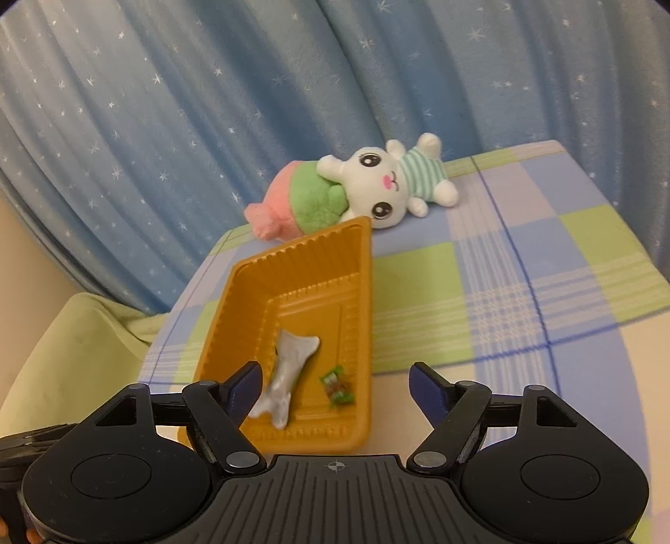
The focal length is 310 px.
pixel (x=449, y=233) distance from lens: 40.2 centimeters.
farther object (pixel (x=93, y=114) | pixel (x=490, y=87)): Pixel (x=93, y=114).
camera-to-pixel (x=405, y=86) distance: 54.0 centimeters.
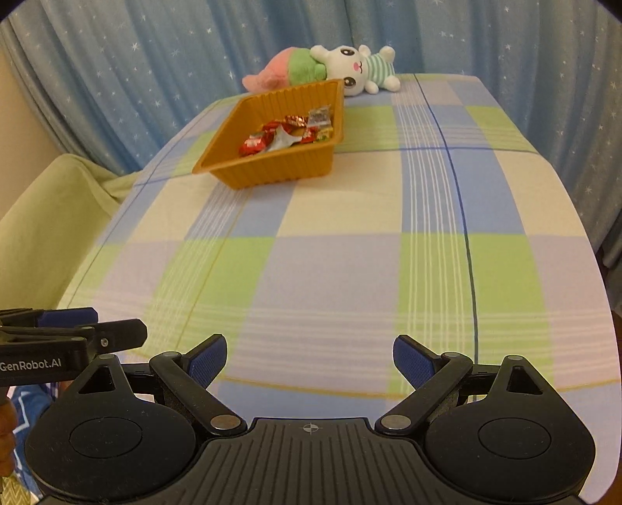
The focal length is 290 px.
pixel (x=97, y=331) distance from lens: 14.0 centimeters.
farther object (pixel (x=490, y=276) | pixel (x=110, y=284)): Pixel (x=110, y=284).
camera-to-pixel (x=281, y=121) distance: 48.9 centimeters.
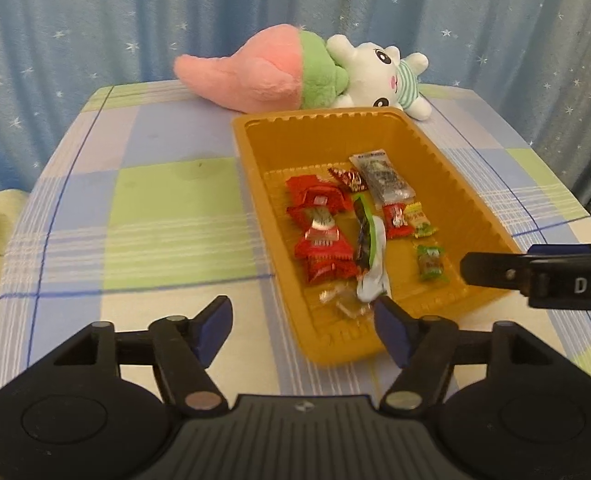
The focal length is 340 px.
pixel (x=244, y=61) distance from lens: 39.4 centimeters.
farther object (pixel (x=500, y=56) | pixel (x=475, y=162)): Pixel (x=500, y=56).
camera-to-pixel (x=165, y=357) distance: 7.8 centimeters.
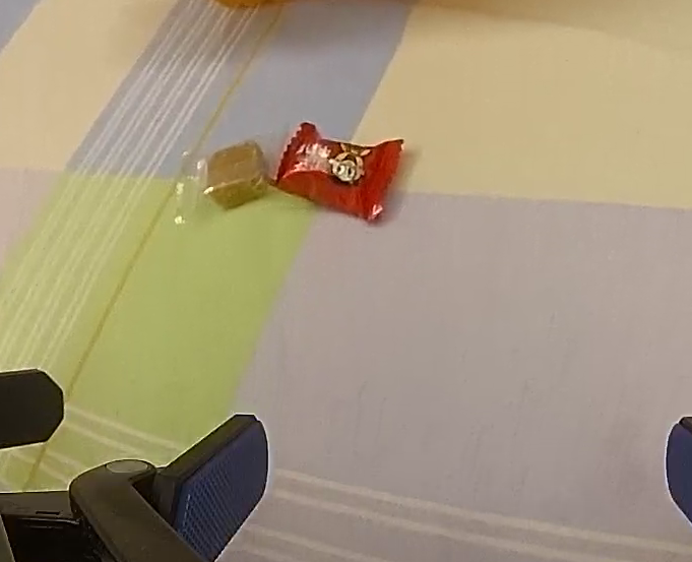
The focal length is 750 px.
pixel (x=245, y=238) distance from lens: 27.0 centimeters.
farther object (pixel (x=271, y=120) | pixel (x=448, y=534)): Pixel (x=271, y=120).
camera-to-pixel (x=125, y=232) distance: 29.9 centimeters.
